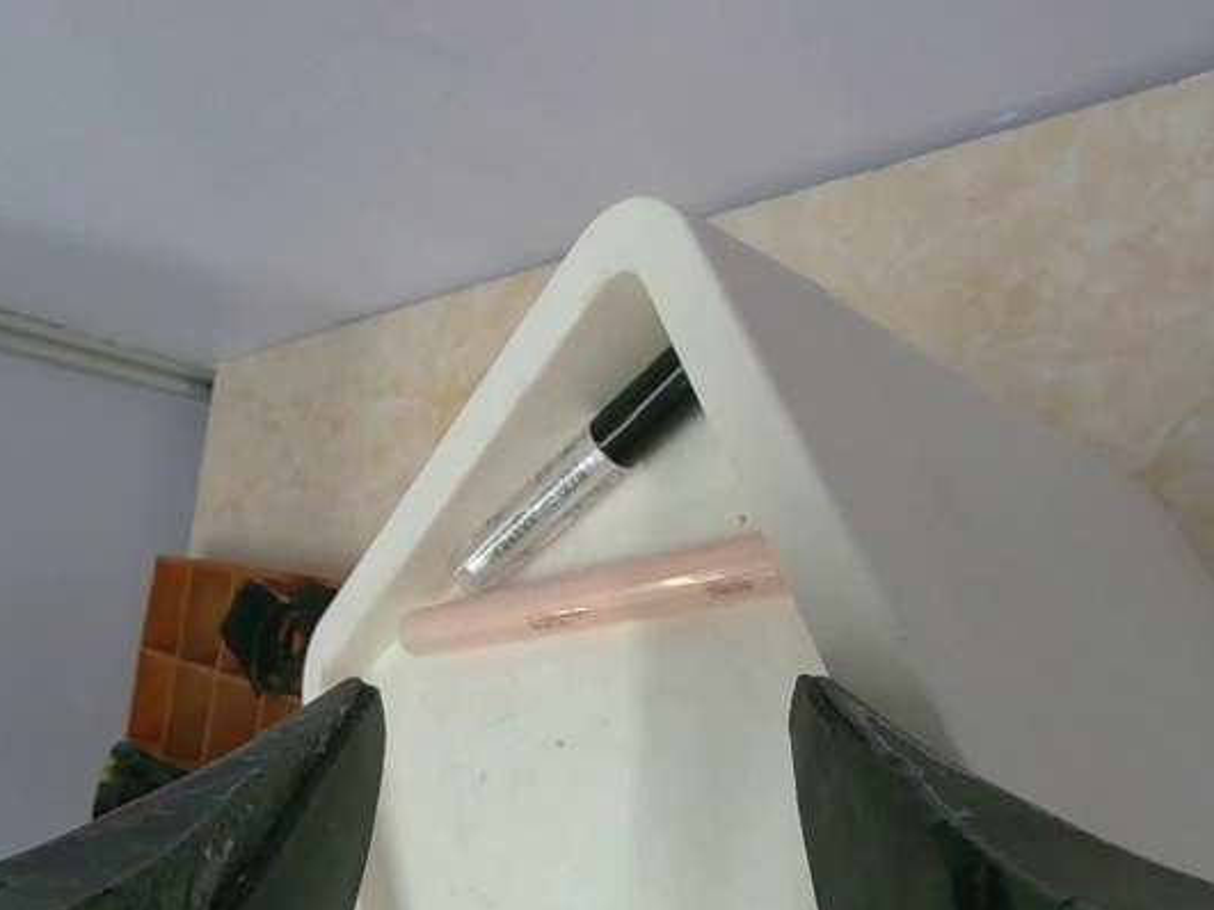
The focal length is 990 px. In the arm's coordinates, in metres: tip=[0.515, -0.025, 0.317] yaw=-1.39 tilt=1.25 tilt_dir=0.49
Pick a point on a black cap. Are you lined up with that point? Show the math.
Black cap: pixel (652, 405)
Where the gripper would land if it went straight down: (1151, 768)
Error right in the image ≈ -0.023 m
Error up in the image ≈ 0.067 m
Image right, in the arm's axes = (cos(yaw), sin(yaw)) = (cos(-1.39), sin(-1.39)) = (0.180, -0.984)
Image up, in the arm's axes = (-sin(yaw), cos(yaw)) = (0.984, 0.180)
Move = error right × image right + error up × image up = -0.023 × (0.180, -0.984) + 0.067 × (0.984, 0.180) = (0.062, 0.035) m
New position = tip + move = (0.515, -0.025) + (0.062, 0.035) = (0.577, 0.010) m
Distance to move = √(0.062² + 0.035²) = 0.071 m
Lined up (within 0.02 m)? 0.071 ≥ 0.02, so no
